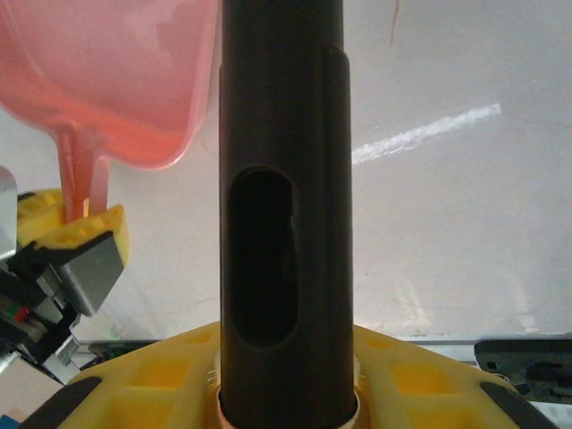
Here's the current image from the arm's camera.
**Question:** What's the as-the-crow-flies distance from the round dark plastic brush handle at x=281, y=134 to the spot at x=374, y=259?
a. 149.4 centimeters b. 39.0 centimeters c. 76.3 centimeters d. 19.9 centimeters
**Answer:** d.

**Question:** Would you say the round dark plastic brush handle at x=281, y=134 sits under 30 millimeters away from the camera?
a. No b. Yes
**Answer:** a.

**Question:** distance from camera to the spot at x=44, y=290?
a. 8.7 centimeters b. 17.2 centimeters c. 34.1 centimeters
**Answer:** b.

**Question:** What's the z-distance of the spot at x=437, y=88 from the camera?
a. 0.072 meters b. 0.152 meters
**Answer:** b.

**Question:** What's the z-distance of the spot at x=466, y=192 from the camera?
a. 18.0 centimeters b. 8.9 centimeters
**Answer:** a.

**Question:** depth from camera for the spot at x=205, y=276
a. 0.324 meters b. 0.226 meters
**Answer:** a.

